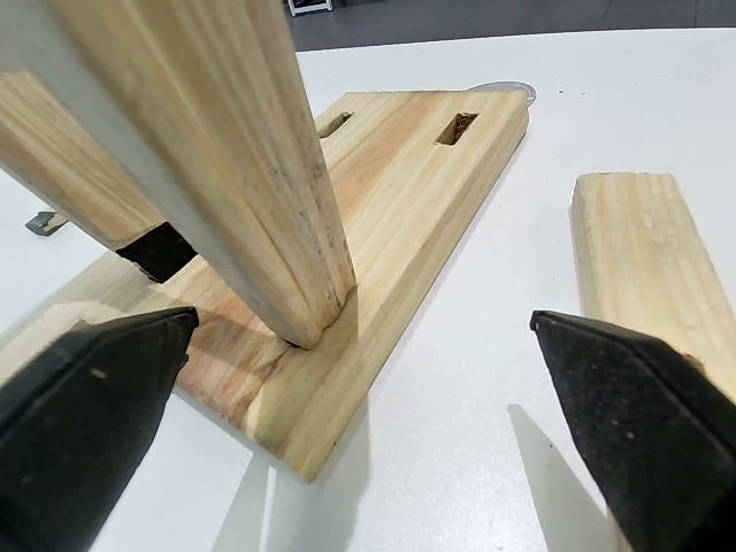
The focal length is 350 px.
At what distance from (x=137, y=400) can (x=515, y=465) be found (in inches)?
4.20

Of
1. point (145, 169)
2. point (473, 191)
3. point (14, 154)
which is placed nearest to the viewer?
point (145, 169)

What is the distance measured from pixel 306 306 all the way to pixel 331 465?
56 mm

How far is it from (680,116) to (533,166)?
92 millimetres

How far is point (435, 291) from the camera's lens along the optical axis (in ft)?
0.522

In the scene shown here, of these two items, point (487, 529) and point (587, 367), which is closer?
point (587, 367)

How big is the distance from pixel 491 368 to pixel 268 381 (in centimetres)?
8.2

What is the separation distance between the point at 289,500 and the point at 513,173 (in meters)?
0.200

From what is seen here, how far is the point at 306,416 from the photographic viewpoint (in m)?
0.111

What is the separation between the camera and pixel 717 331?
104mm

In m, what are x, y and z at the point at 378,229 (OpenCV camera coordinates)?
(0.006, -0.030, 0.158)

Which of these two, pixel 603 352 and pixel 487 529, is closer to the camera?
pixel 603 352

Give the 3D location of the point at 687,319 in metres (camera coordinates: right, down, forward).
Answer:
(0.100, 0.007, 0.109)

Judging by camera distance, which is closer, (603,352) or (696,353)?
(603,352)

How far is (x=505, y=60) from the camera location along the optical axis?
1.007 ft

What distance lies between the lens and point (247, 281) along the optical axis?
0.314 feet

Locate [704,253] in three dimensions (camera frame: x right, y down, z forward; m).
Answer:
(0.120, -0.015, 0.123)

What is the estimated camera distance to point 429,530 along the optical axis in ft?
0.339

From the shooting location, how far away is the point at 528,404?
0.395 ft

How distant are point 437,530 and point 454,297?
88 mm

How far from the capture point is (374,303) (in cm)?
13.2

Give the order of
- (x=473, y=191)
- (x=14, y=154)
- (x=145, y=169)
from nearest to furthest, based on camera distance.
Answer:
(x=145, y=169) < (x=14, y=154) < (x=473, y=191)

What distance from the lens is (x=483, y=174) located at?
0.600 feet
